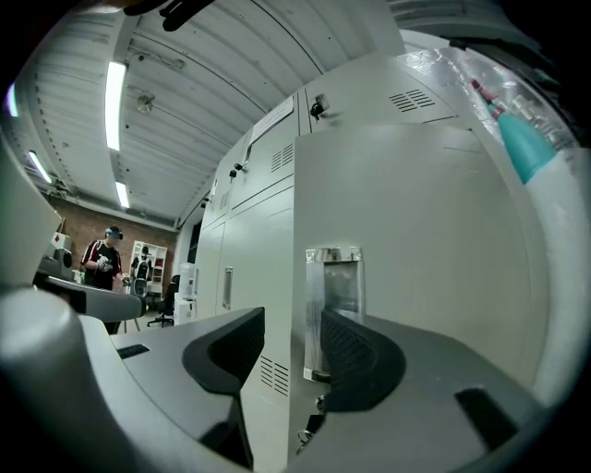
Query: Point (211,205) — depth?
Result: Depth: 0.571 metres.
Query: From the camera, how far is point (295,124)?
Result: Approximately 0.309 metres.
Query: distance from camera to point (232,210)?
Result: Its depth is about 0.406 metres.
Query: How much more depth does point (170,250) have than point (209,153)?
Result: Around 1.771 metres deeper.
